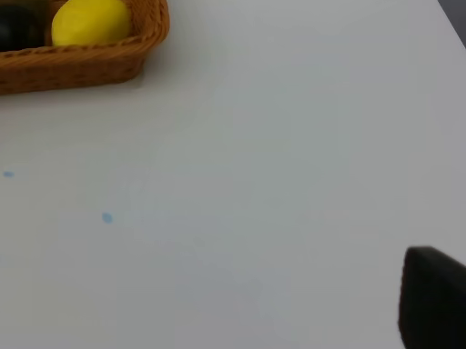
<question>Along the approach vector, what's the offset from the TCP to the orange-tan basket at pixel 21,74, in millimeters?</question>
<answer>397 mm from the fingertips.</answer>
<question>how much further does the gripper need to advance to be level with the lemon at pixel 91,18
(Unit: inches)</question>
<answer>Approx. 16.6 in.</answer>
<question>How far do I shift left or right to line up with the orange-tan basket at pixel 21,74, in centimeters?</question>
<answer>Probably 14.4 cm left.</answer>
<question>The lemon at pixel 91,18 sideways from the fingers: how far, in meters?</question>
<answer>It's 0.080 m left.</answer>
